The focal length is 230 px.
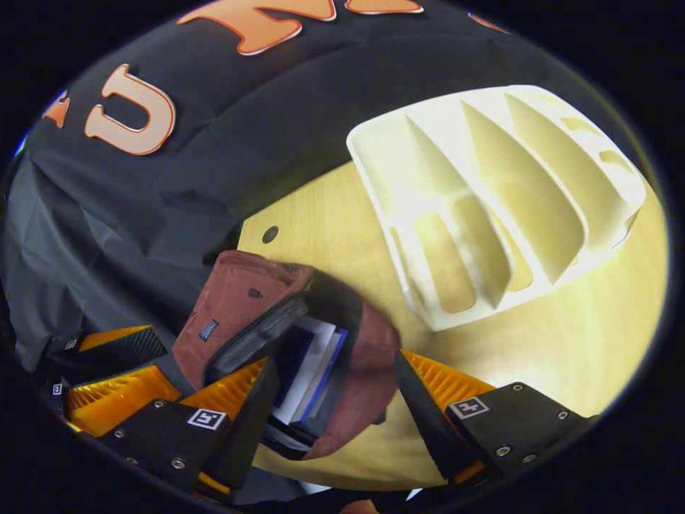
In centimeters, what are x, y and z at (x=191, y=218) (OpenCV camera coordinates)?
(-44.9, -13.5, 57.6)

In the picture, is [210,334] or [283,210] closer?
[210,334]

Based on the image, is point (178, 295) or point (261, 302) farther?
point (178, 295)

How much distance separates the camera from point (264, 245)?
543 mm

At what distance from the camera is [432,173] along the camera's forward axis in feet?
0.98

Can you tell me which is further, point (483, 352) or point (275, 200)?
point (275, 200)

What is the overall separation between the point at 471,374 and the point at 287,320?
21.7 cm

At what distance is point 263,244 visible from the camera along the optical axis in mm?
549

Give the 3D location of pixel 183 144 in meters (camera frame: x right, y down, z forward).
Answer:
(-0.346, -0.290, 0.362)

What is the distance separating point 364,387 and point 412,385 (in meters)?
0.14

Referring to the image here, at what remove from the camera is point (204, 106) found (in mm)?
289

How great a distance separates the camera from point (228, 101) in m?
0.29

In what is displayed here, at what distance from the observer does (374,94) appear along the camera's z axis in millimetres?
342

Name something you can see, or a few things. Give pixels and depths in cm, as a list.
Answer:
- empty white bookshelf (494,207): 28.3 cm
- maroon schoolbag (237,300): 34.1 cm

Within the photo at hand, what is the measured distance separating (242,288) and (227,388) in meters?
0.28

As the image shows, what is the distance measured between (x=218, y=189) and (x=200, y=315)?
1.225 ft

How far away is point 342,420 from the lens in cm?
19.7

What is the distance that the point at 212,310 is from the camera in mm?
354
